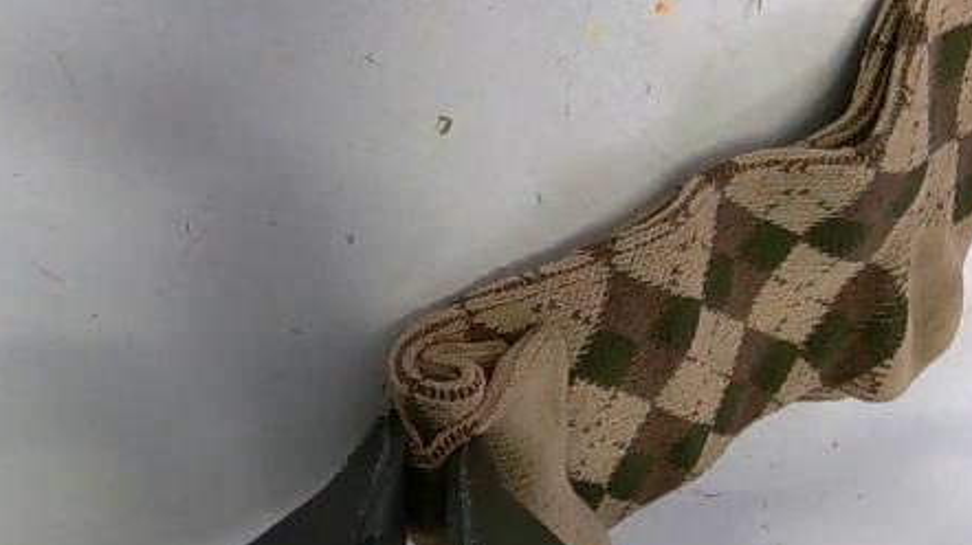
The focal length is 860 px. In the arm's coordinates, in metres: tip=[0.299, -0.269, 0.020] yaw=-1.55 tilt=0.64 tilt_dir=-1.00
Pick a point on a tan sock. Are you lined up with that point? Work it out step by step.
Tan sock: pixel (801, 271)
Going straight down, the gripper lands at: (400, 403)
Gap right in the image: about 0.086 m
Gap up in the image: about 0.011 m
Image right, in the arm's axes = (cos(yaw), sin(yaw)) = (cos(-1.55), sin(-1.55)) = (0.021, -1.000)
Image up, in the arm's axes = (-sin(yaw), cos(yaw)) = (1.000, 0.021)
Move = gap right * image right + gap up * image up = 0.086 * (0.021, -1.000) + 0.011 * (1.000, 0.021) = (0.013, -0.086) m
Goal = tip + move = (0.299, -0.269) + (0.013, -0.086) = (0.312, -0.355) m
Distance to move = sqrt(0.013^2 + (-0.086)^2) = 0.087 m
Lined up (within 0.02 m)? 0.087 >= 0.02, so no
